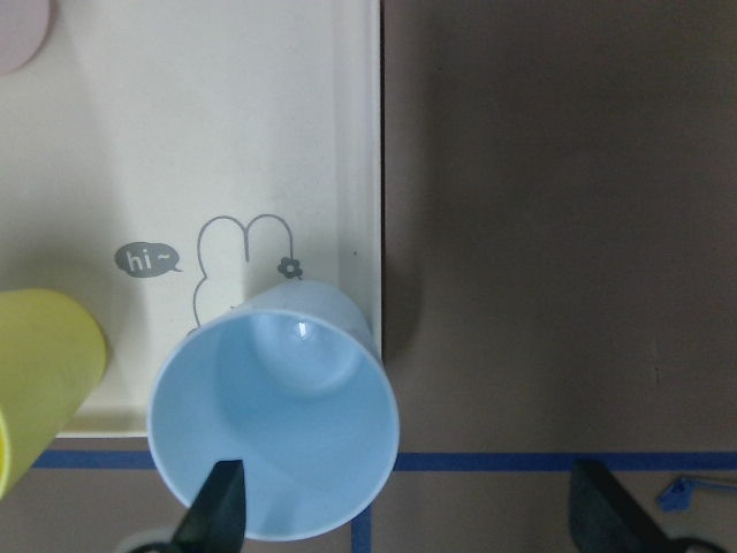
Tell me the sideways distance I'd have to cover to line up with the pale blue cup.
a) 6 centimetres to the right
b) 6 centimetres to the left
b
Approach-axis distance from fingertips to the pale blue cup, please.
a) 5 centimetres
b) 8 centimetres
b
